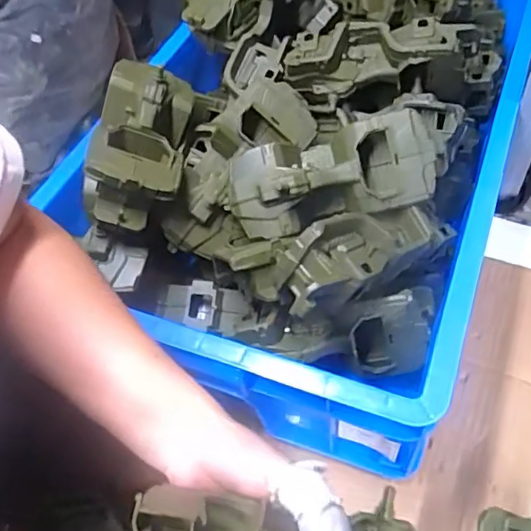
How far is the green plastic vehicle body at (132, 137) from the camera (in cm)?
50.2
